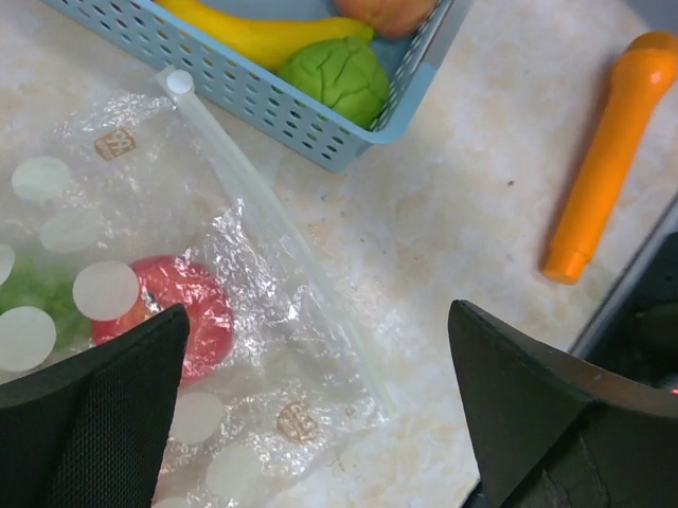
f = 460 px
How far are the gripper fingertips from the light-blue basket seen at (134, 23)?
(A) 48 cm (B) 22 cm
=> (B)
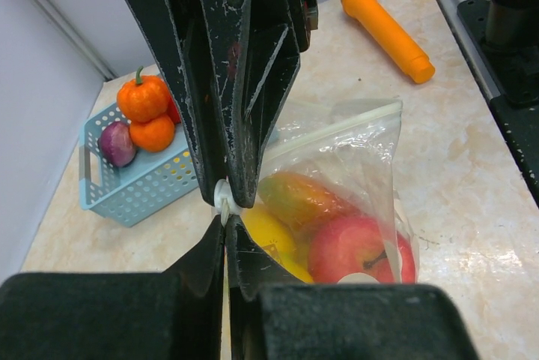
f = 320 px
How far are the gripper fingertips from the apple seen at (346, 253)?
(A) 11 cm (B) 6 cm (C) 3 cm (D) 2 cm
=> (A)
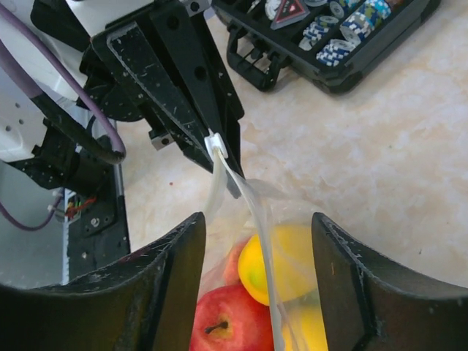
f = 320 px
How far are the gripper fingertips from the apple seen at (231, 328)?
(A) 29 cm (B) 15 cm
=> (B)
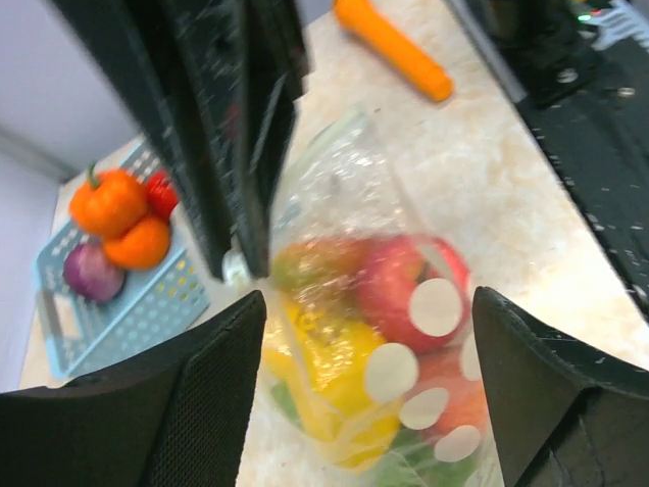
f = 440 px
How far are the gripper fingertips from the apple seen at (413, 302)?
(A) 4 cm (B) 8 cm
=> (B)
